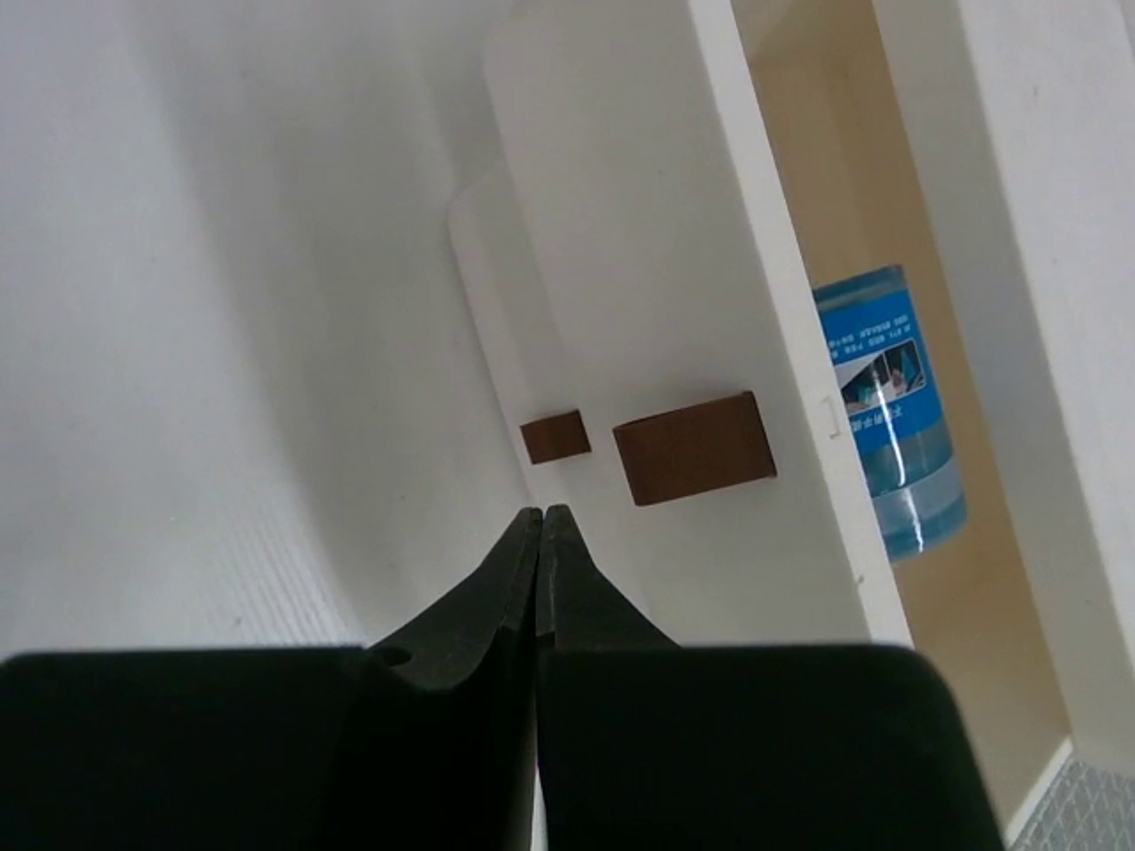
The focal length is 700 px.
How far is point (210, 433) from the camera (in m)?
0.287
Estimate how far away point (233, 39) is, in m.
0.311
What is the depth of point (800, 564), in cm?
16.1
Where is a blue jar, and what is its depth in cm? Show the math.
Pixel: (876, 346)
Opposite edges: (856, 277), (933, 545)
Size in pixels = sqrt((933 - 856)**2 + (545 - 277)**2) = 279 px
Physical size ~ 7.0 cm
Depth = focal length * physical size / size in pixels = 700 * 7.0 / 279 = 17.6 cm
